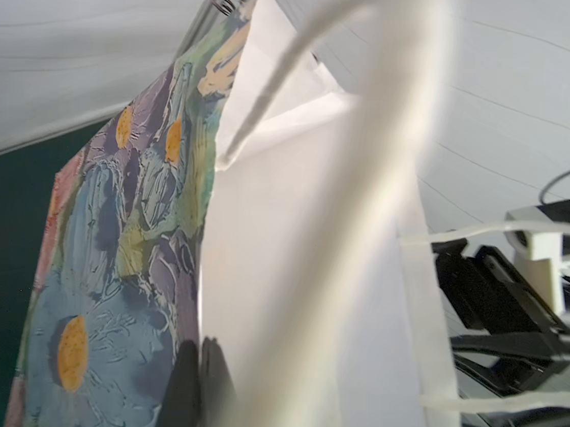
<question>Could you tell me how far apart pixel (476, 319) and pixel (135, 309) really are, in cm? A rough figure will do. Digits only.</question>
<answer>39</answer>
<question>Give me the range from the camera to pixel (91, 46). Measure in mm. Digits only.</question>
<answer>458</answer>
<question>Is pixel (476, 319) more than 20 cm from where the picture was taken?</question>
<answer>Yes</answer>
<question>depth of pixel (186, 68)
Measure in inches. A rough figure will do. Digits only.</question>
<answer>5</answer>
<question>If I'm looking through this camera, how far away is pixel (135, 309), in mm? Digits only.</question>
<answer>115</answer>
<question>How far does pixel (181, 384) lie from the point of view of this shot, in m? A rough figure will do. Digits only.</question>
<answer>0.08</answer>
